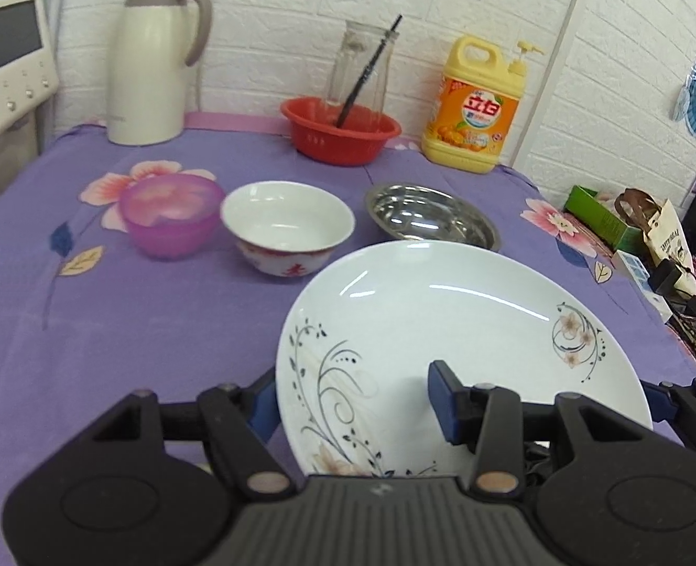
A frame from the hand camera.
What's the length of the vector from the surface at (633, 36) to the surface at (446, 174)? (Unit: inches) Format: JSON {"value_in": 25.4}
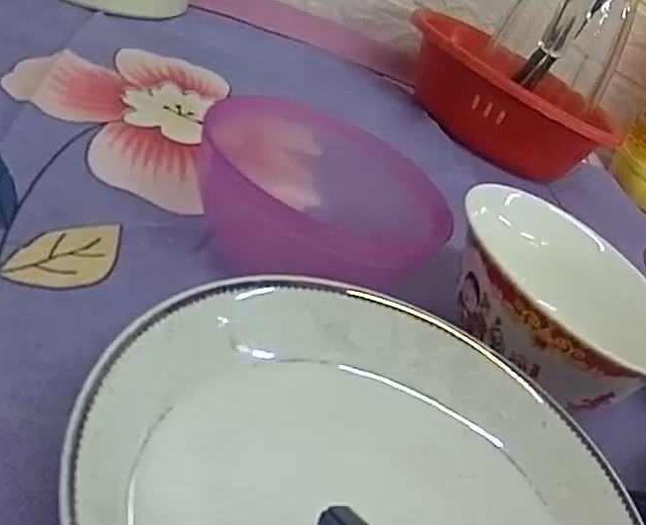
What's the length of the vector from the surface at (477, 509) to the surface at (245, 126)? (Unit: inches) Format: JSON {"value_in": 6.9}
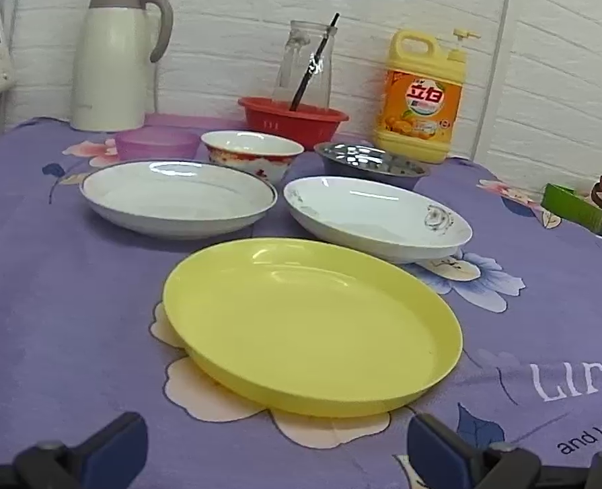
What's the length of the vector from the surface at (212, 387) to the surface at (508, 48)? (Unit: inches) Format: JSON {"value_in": 39.6}
